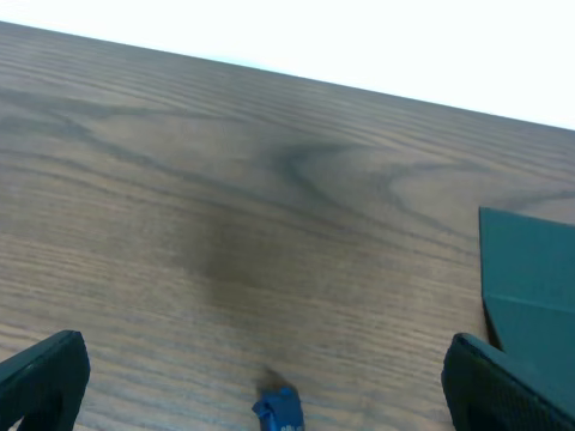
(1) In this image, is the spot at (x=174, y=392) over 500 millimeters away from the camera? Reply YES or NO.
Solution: NO.
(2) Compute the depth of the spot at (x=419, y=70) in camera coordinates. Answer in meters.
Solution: 0.374 meters.
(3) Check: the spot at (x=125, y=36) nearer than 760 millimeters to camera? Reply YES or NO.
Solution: YES.
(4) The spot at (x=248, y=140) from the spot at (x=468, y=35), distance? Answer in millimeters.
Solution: 210 millimeters.
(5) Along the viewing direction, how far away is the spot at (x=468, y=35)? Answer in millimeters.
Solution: 342 millimeters.
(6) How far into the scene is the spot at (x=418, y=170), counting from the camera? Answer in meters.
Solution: 0.351 meters.
